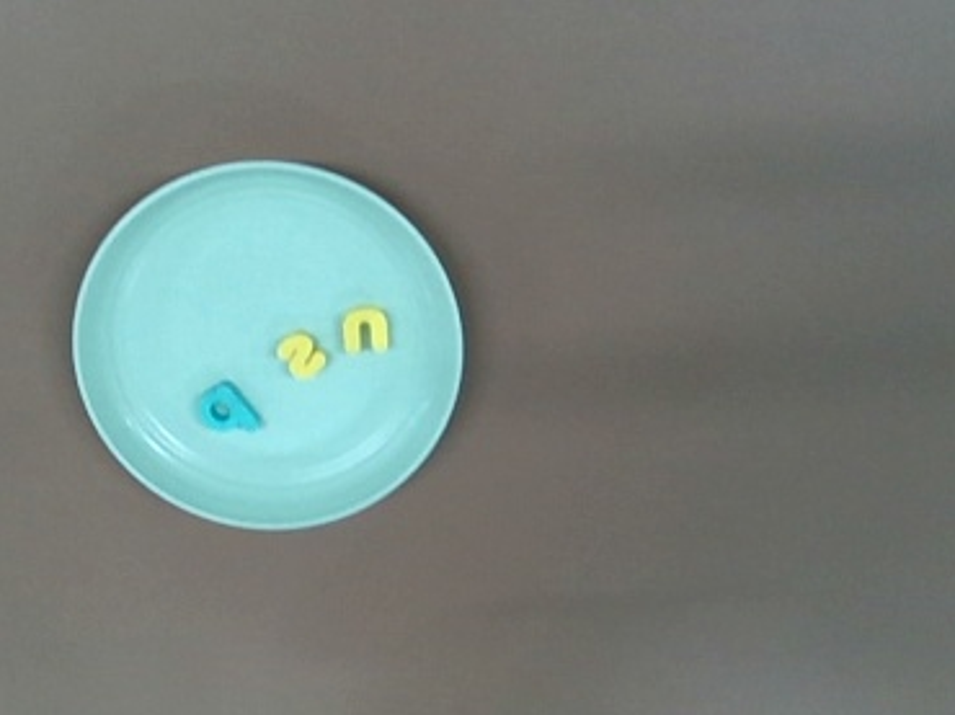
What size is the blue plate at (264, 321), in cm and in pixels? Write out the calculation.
True span ≈ 19.6 cm
Edge pixels: (73, 345), (460, 345)
Span in pixels = 460 − 73 = 387 px
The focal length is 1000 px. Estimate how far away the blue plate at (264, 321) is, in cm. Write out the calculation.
Depth = focal length × true span / span in pixels = 1000 × 19.6 / 387 = 50.6 cm
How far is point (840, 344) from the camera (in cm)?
52.3
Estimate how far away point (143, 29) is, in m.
0.47
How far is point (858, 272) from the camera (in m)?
0.51
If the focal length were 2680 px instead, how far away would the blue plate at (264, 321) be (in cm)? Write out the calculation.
Depth = focal length × true span / span in pixels = 2680 × 19.6 / 387 = 135.7 cm
